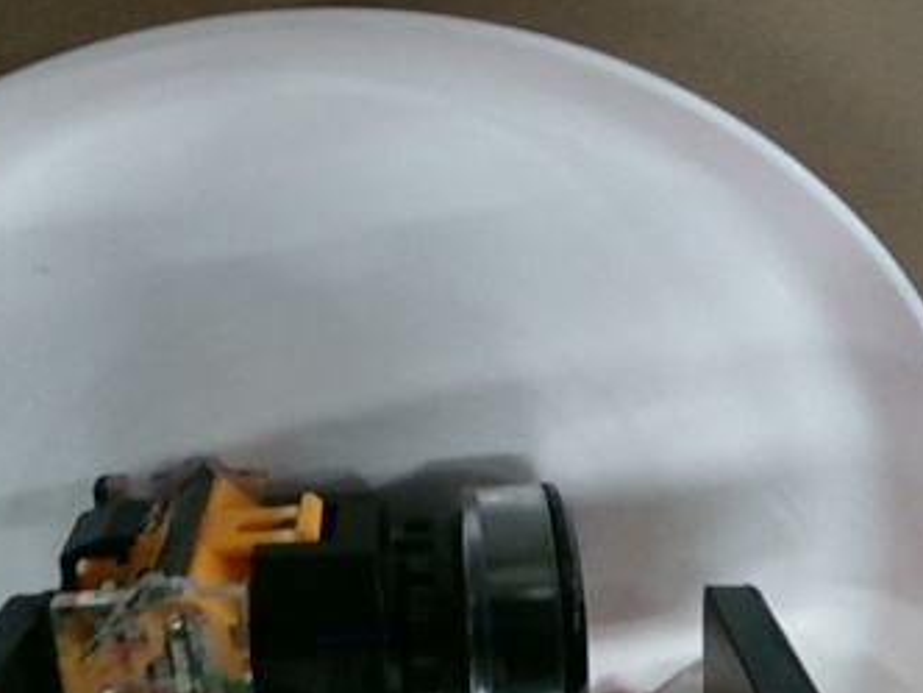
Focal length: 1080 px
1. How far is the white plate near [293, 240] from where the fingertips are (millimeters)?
61
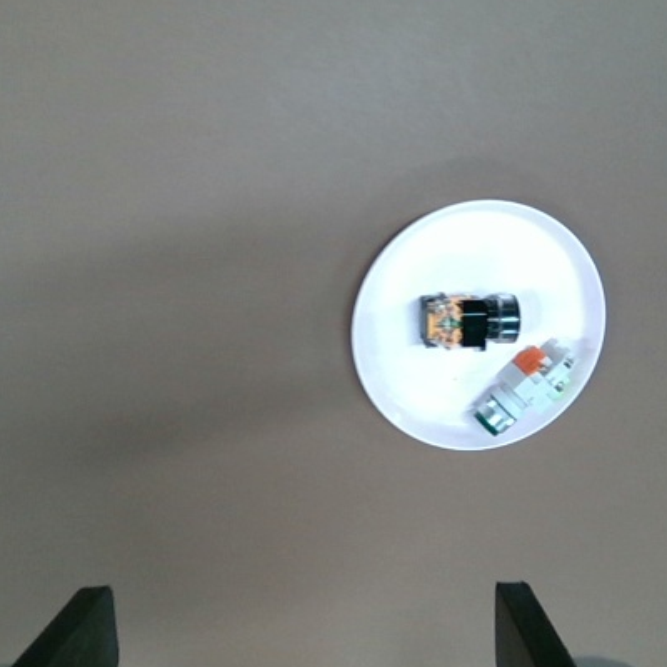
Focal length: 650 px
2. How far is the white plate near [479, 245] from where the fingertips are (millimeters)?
345
